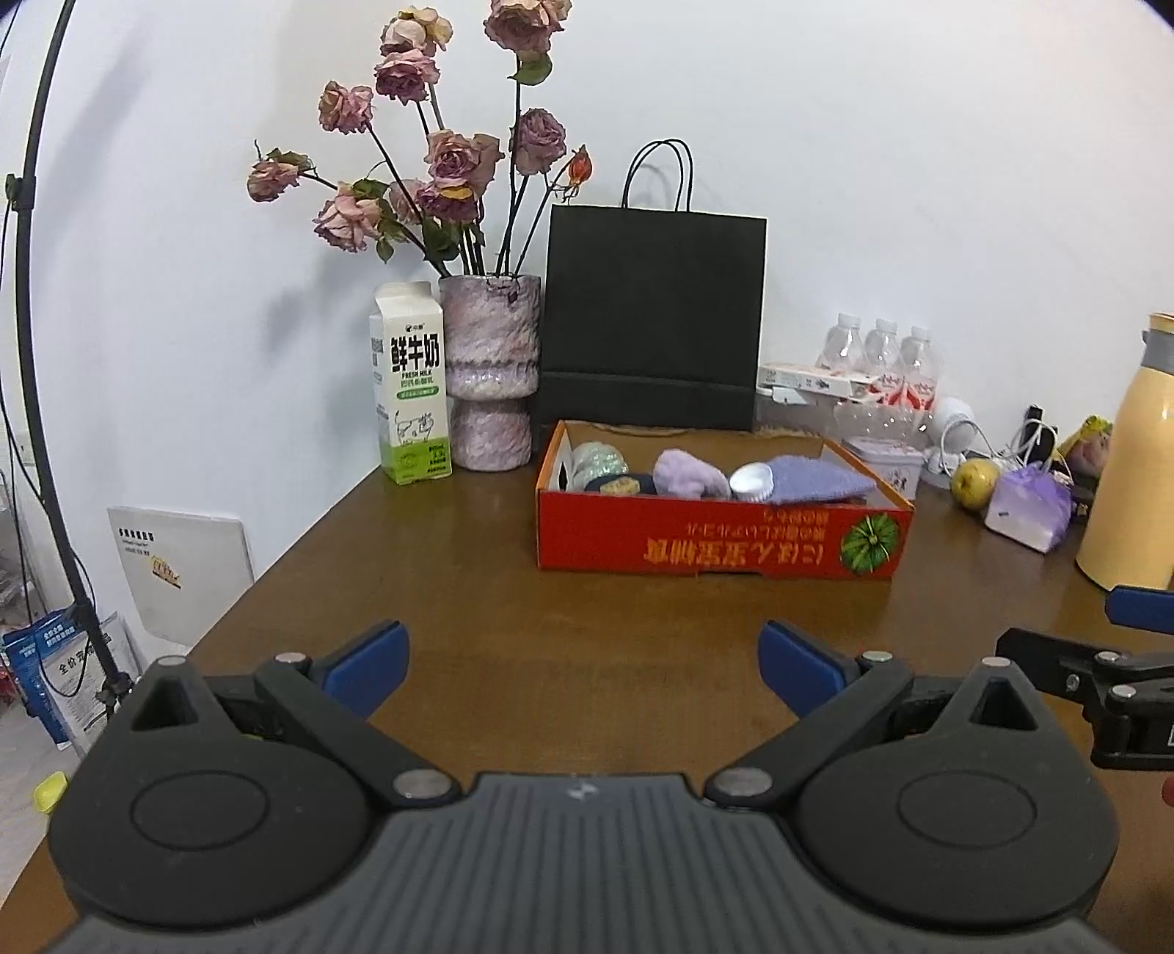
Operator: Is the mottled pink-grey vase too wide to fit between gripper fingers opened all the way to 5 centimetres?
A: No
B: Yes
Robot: B: Yes
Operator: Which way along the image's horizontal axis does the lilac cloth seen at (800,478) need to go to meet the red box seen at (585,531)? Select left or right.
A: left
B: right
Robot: A: left
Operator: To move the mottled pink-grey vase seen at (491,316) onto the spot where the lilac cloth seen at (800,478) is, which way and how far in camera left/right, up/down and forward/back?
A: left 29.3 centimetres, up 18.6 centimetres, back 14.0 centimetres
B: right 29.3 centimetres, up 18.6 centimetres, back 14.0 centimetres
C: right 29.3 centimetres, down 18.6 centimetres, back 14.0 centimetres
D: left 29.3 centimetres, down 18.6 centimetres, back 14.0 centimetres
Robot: C: right 29.3 centimetres, down 18.6 centimetres, back 14.0 centimetres
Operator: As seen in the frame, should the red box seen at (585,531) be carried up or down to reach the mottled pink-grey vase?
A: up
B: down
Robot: A: up
